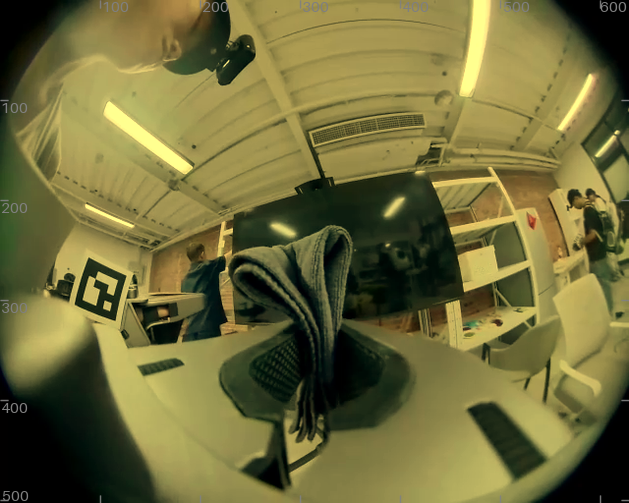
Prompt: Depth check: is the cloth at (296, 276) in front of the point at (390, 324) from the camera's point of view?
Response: Yes.

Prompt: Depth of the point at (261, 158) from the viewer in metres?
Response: 1.78

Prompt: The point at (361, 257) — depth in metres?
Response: 0.68

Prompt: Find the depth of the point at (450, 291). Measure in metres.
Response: 0.55

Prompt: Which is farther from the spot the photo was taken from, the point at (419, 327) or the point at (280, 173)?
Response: point at (280, 173)

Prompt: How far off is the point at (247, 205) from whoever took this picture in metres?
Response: 2.29

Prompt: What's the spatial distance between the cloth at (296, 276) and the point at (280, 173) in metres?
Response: 2.36

